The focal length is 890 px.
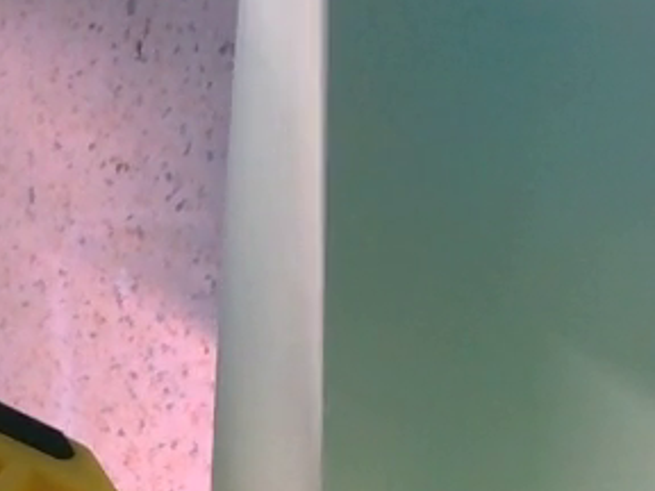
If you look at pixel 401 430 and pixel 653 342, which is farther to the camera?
pixel 401 430

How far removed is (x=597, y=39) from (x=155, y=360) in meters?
0.142

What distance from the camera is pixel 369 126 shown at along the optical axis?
0.159 meters

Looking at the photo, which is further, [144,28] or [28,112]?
[28,112]

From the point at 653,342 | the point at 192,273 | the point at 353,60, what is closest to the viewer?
the point at 653,342

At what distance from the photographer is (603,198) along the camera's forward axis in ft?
0.405

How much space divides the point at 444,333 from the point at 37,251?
176 mm

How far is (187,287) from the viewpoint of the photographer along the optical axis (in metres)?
0.211

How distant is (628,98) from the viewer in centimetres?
12.0

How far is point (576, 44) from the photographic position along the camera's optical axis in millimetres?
126

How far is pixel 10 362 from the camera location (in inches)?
12.35

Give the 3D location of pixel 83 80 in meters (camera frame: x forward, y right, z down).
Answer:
(0.247, -0.066, -0.044)

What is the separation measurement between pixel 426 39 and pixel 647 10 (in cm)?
3.9

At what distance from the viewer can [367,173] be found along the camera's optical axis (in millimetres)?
160

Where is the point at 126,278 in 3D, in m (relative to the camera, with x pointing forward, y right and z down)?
(0.236, -0.053, 0.009)

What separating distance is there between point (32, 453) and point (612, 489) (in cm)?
8.6

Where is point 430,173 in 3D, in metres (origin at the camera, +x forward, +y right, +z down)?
(0.148, 0.017, -0.011)

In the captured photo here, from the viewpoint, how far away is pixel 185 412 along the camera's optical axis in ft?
0.710

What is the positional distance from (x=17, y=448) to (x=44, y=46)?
0.164m

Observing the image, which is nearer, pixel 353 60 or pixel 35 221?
pixel 353 60

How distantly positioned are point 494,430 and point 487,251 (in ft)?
0.093

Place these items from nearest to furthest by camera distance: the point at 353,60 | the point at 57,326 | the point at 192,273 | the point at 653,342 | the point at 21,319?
1. the point at 653,342
2. the point at 353,60
3. the point at 192,273
4. the point at 57,326
5. the point at 21,319

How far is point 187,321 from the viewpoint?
0.698 feet
